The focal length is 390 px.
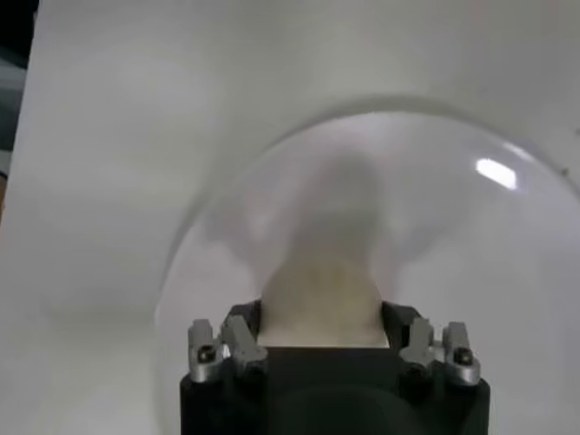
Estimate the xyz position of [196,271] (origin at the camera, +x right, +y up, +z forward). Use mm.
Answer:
(-61, -35, 254)

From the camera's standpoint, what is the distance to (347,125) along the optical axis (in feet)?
0.845

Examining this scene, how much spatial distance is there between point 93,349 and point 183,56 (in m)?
0.213

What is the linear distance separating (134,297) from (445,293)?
0.217 metres

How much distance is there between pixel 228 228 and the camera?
0.837ft

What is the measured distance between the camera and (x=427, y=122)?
26.2cm

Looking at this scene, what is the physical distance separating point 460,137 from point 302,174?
0.112m

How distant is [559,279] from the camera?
0.266 meters

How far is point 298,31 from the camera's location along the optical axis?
0.282m

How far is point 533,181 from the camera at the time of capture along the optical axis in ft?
0.865

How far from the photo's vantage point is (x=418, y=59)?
282 millimetres

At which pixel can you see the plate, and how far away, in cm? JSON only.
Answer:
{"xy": [488, 237], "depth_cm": 26.8}

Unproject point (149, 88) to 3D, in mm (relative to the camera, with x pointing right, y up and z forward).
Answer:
(-100, 92, 278)

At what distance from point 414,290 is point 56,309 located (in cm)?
24.7

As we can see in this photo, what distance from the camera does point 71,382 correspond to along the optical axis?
264 mm
